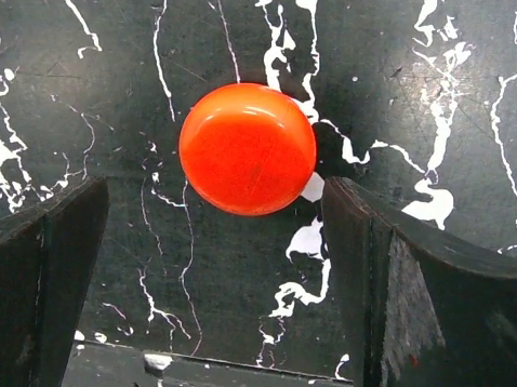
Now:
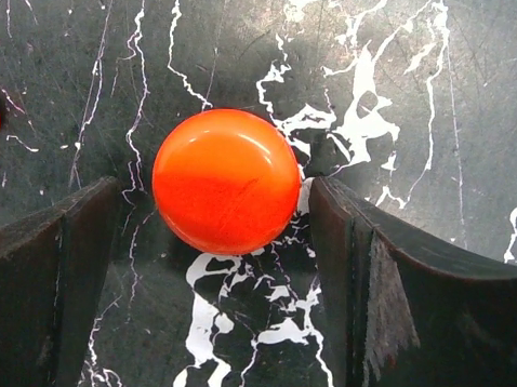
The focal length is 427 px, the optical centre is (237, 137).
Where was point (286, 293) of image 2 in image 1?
out of view
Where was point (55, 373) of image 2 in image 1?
on the gripper
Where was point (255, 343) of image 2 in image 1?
out of view
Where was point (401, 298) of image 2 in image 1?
on the gripper
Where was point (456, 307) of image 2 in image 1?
on the gripper
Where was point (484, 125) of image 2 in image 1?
out of view
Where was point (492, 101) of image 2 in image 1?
out of view
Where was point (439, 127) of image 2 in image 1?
out of view
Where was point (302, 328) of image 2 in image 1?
out of view
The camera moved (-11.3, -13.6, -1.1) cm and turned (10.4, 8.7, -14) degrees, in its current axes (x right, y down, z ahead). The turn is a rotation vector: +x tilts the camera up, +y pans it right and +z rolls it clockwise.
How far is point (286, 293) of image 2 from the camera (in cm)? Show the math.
Same point in image 1: out of view, so can't triangulate
Depth by eye: about 16.1 cm
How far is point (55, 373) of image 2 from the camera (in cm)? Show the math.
Same point in image 1: it moves with the camera, so can't triangulate
Depth by eye: about 9.2 cm
